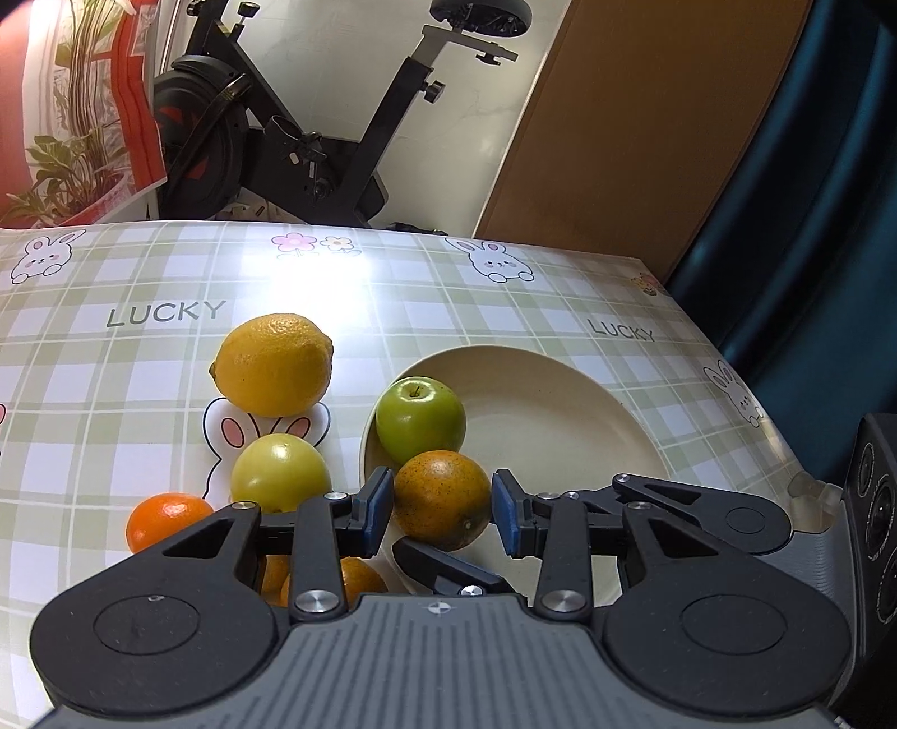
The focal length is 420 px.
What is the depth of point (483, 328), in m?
0.327
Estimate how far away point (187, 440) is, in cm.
19.2
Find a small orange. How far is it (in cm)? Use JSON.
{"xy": [164, 518], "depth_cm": 13.4}
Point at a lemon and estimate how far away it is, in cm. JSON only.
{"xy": [274, 364], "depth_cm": 18.7}
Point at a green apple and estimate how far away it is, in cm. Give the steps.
Pixel: (420, 417)
Edge pixels: (375, 429), (462, 405)
Apparent size = sqrt((462 - 375)**2 + (429 - 405)**2) = 90 px
Real size ~ 4.4 cm
Distance = focal length * real size / apparent size = 420 * 4.4 / 90 = 20.5 cm
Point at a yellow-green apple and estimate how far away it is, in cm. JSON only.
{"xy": [281, 474], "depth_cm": 15.6}
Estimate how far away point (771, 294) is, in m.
0.436
